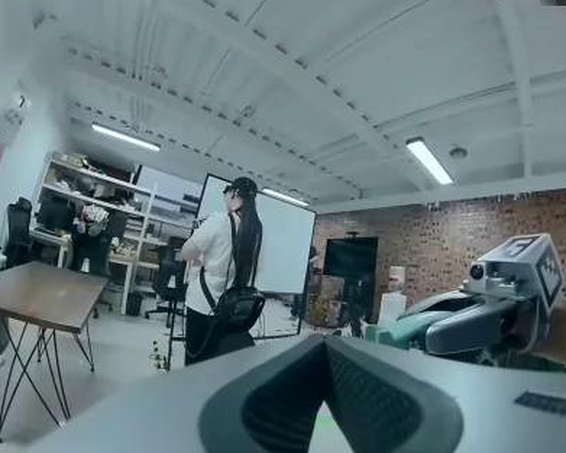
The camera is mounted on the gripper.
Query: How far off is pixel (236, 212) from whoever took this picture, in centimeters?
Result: 140.2
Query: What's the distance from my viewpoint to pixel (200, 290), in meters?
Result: 1.293
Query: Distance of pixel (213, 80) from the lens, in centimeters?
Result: 246.2
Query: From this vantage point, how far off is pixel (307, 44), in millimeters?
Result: 1716
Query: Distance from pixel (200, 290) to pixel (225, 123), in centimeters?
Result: 289.7
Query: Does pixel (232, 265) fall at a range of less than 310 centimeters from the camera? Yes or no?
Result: yes
